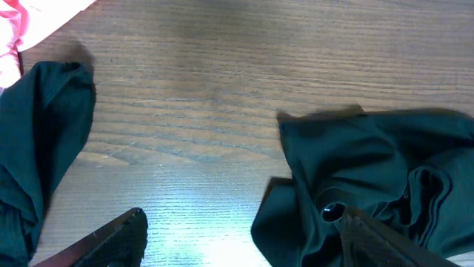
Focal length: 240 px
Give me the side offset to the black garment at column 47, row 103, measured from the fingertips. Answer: 164 millimetres left
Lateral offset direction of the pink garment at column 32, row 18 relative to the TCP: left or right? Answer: Left
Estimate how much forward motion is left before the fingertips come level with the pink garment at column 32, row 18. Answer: 193 millimetres
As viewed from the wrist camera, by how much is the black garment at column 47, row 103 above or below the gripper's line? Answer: 5 millimetres up
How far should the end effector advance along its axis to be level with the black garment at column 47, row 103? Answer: 124 millimetres
